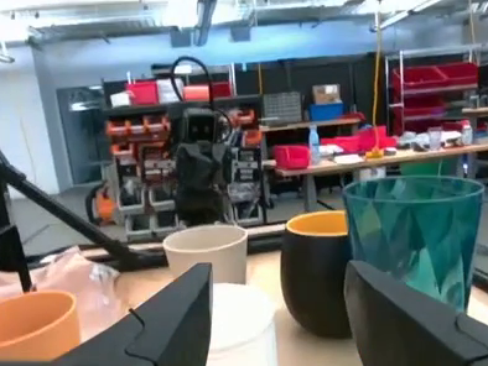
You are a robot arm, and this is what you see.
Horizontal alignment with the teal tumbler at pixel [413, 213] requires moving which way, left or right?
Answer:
Right
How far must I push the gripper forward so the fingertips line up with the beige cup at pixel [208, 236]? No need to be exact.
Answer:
29 centimeters
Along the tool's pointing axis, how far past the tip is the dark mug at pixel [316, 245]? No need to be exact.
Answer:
22 centimeters
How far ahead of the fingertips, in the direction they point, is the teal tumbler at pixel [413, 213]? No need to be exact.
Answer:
13 centimeters
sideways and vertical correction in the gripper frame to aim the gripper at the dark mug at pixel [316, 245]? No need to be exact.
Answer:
Right 6 centimeters, then down 10 centimeters
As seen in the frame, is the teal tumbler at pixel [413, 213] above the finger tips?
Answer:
Yes
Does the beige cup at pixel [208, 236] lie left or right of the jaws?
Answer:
Left
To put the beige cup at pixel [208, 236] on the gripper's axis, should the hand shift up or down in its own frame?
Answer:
Down
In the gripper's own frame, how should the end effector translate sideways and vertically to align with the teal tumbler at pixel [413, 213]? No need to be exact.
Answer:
Right 9 centimeters, then down 3 centimeters
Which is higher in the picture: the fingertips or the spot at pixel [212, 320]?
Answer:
The fingertips
